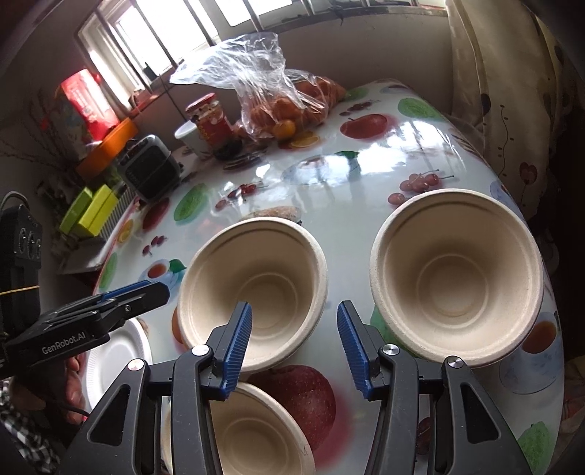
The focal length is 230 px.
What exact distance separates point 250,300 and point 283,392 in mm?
93

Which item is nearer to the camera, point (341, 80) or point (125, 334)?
point (125, 334)

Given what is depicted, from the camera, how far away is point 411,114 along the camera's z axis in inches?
11.27

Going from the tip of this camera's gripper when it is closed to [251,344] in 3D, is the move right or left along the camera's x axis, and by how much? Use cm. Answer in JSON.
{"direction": "left", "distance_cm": 3.7}

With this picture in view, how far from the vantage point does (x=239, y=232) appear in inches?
8.05

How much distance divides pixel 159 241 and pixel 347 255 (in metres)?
0.314

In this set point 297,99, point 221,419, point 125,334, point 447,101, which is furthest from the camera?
point 447,101

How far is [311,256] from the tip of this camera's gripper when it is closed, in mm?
50

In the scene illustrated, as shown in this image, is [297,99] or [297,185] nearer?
[297,185]

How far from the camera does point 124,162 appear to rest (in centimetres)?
34.9

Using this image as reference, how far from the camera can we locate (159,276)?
0.293m

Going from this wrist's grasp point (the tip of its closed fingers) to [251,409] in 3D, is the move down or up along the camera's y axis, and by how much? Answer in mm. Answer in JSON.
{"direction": "down", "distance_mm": 85}

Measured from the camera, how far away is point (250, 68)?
33.7cm

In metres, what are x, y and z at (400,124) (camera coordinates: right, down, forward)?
(0.170, -0.195, 0.285)

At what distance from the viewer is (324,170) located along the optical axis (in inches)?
11.29

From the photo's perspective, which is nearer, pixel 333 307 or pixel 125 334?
pixel 333 307

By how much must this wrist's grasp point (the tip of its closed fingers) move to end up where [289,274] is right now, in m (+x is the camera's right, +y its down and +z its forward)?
(-0.003, -0.013, 0.076)

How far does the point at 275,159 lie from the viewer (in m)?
0.348

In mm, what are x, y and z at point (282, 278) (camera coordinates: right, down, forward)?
(-9, 28, 210)

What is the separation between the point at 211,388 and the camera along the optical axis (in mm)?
61

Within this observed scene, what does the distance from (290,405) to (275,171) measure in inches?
11.87

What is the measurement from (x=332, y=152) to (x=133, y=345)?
1.273ft

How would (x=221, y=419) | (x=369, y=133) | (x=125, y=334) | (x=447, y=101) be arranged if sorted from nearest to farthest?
(x=221, y=419) → (x=125, y=334) → (x=369, y=133) → (x=447, y=101)

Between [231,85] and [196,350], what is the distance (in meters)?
0.459

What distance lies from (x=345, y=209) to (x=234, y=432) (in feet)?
0.812

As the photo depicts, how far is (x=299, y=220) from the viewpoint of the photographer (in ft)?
0.827

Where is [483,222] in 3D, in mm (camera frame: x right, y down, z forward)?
(151, -21, 128)
